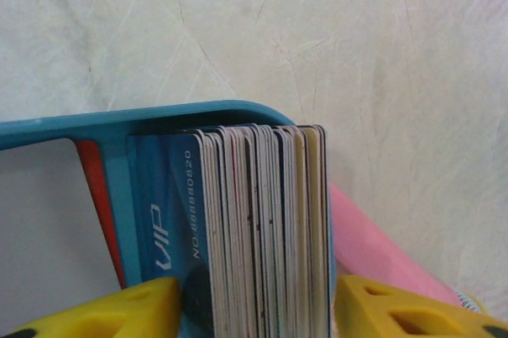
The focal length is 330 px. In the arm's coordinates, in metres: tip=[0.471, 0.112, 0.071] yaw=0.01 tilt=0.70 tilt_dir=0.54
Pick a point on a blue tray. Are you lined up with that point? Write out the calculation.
Blue tray: at (113, 125)
Where the gripper would land if lowered straight down: (258, 295)
Gap right in the picture: about -0.024 m
Gap up in the picture: about 0.048 m
Picture right, in the arm's axes = (cos(yaw), sin(yaw)) = (cos(0.01), sin(0.01)) = (1.000, 0.010)
Picture up, in the arm's axes = (-sin(yaw), cos(yaw)) = (-0.010, 1.000)
Move = gap right * picture right + gap up * picture up = -0.024 * (1.000, 0.010) + 0.048 * (-0.010, 1.000) = (-0.024, 0.048) m
New position = tip + move = (0.471, 0.112) + (-0.024, 0.048) = (0.447, 0.160) m
Distance to move = sqrt((-0.024)^2 + 0.048^2) = 0.054 m
Lined up (within 0.02 m)? 0.054 >= 0.02, so no
